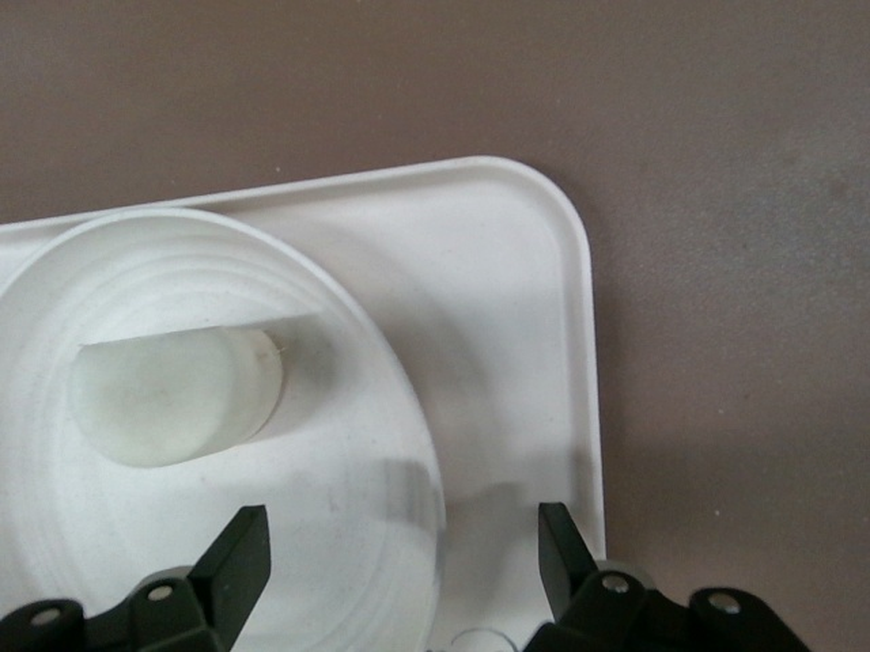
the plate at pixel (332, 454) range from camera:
18.9 cm
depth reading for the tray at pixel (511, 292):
17.1 cm
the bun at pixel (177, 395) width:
3.9 cm
